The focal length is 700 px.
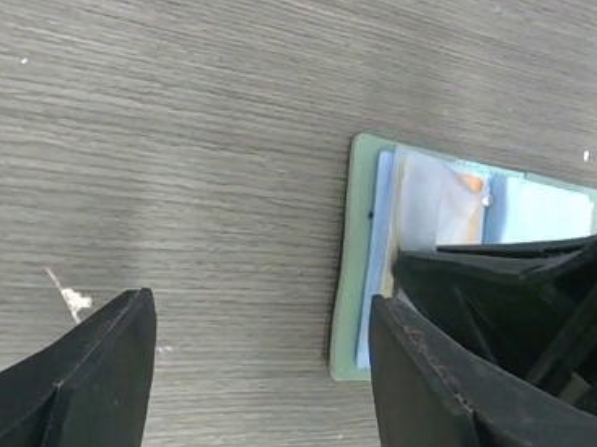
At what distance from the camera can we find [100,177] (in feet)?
0.804

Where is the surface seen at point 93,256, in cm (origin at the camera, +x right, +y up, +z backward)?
(-7.2, -1.1, -24.4)

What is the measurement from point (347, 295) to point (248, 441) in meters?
0.072

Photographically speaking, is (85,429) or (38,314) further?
(38,314)

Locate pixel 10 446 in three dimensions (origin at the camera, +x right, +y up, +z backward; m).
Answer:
(-0.029, -0.022, -0.069)

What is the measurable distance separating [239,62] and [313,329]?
0.367 feet

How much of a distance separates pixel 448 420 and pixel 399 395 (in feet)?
0.099

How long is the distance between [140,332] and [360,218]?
0.180 metres

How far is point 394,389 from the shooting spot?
0.117 m

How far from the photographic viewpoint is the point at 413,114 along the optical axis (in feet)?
1.043

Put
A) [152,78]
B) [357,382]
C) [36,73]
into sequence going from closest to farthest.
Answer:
[36,73] → [152,78] → [357,382]

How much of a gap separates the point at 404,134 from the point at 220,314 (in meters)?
0.117

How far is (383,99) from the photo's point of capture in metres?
0.308

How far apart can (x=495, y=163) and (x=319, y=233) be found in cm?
10.6

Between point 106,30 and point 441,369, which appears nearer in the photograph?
point 441,369

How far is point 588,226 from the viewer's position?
376mm

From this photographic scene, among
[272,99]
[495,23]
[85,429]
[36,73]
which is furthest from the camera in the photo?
[495,23]

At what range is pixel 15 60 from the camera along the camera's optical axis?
9.02 inches

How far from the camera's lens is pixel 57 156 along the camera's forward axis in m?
0.237

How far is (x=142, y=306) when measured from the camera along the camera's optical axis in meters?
0.137

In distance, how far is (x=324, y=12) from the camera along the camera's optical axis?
0.292 m

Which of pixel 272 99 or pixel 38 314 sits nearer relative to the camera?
pixel 38 314

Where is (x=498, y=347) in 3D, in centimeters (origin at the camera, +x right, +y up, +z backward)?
(7.1, -4.4, -25.2)
